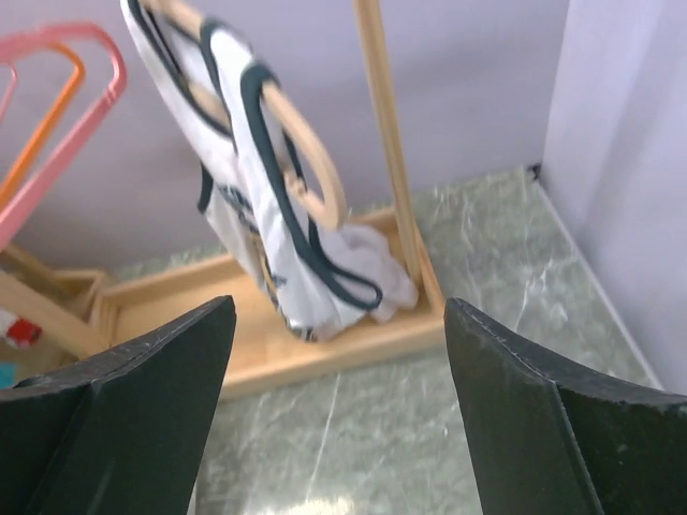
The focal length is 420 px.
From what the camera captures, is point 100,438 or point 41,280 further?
point 41,280

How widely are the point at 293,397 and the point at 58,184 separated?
0.522m

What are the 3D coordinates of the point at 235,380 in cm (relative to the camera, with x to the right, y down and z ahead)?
(-16.1, 17.4, 58.5)

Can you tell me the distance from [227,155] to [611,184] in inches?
19.66

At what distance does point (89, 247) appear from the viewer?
2.629 feet

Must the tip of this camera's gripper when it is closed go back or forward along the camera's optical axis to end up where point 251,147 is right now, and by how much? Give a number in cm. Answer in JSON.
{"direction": "forward", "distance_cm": 17.5}

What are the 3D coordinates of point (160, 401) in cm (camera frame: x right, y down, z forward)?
(-4.3, 3.3, 9.4)

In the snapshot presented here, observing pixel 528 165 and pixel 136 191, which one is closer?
pixel 136 191

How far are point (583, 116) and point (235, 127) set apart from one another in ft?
1.669

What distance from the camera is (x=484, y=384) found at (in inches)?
4.11

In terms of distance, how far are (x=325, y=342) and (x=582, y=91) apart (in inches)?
20.03

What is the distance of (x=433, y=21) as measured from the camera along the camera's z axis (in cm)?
56.6

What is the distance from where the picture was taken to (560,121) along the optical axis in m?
0.664

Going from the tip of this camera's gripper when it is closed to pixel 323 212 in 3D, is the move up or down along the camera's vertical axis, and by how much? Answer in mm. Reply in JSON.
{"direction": "up", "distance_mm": 46}

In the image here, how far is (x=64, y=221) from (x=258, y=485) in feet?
1.874

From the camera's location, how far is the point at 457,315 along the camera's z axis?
133 mm

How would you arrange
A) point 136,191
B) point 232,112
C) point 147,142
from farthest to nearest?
point 136,191 → point 147,142 → point 232,112

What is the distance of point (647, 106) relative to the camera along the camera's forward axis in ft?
1.514

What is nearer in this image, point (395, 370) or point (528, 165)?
point (395, 370)

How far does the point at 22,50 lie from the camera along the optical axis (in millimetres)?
511

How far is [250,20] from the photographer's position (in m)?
0.537

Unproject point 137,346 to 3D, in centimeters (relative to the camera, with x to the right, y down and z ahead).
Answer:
(-4.9, 2.1, 9.7)

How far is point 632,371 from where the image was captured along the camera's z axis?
529mm

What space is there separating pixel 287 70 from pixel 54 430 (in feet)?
1.986

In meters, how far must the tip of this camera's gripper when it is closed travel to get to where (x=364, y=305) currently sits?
0.308

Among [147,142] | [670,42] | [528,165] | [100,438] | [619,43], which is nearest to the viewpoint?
[100,438]

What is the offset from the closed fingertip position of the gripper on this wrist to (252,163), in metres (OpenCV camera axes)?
(-0.074, -0.092, 0.191)
